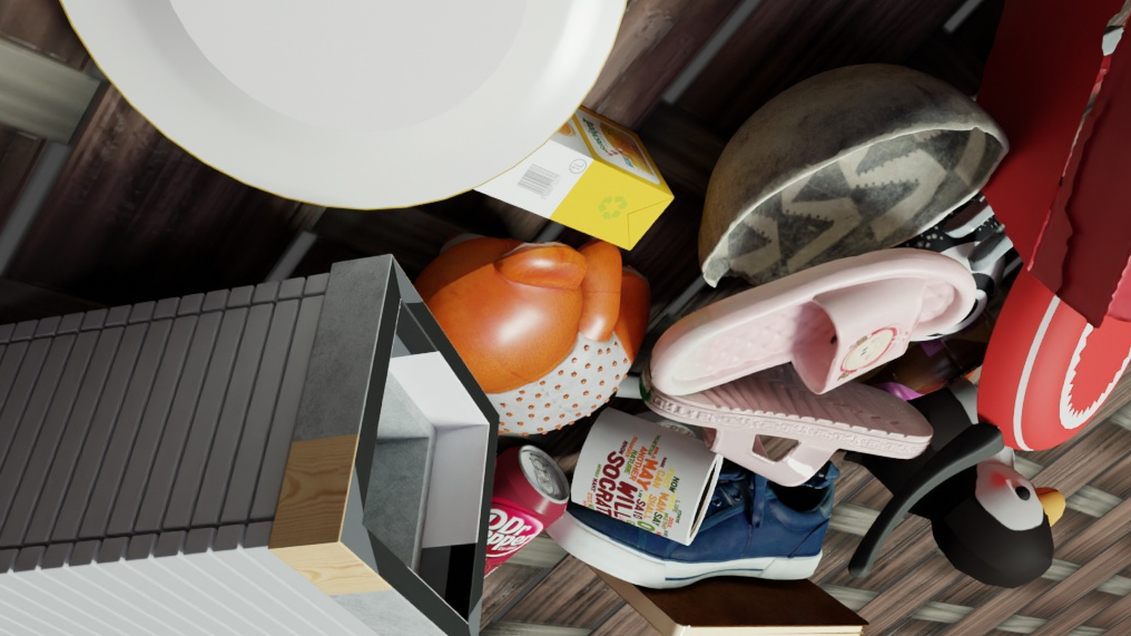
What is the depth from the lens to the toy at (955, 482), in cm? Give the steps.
Opposite edges: (849, 562), (1052, 560)
Actual size parallel to the image plane ≈ 17.4 cm
Size in the image = √((1052 − 849)² + (562 − 560)²) = 203 px
Focal length ≈ 1020 px
Distance = focal length × actual size ÷ size in the image = 1020 × 17.4 ÷ 203 = 87.4 cm
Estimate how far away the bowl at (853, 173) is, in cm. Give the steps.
Opposite edges: (699, 226), (1008, 140)
Actual size parallel to the image plane ≈ 18.2 cm
Size in the image = √((1008 − 699)² + (226 − 140)²) = 321 px
Distance = focal length × actual size ÷ size in the image = 1020 × 18.2 ÷ 321 = 57.8 cm
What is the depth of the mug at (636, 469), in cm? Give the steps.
Opposite edges: (582, 447), (711, 496)
Actual size parallel to the image plane ≈ 10.2 cm
Size in the image = √((711 − 582)² + (496 − 447)²) = 138 px
Distance = focal length × actual size ÷ size in the image = 1020 × 10.2 ÷ 138 = 75.4 cm
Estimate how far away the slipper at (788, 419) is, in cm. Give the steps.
Opposite edges: (646, 398), (931, 437)
Actual size parallel to the image plane ≈ 21.0 cm
Size in the image = √((931 − 646)² + (437 − 398)²) = 288 px
Distance = focal length × actual size ÷ size in the image = 1020 × 21.0 ÷ 288 = 74.4 cm
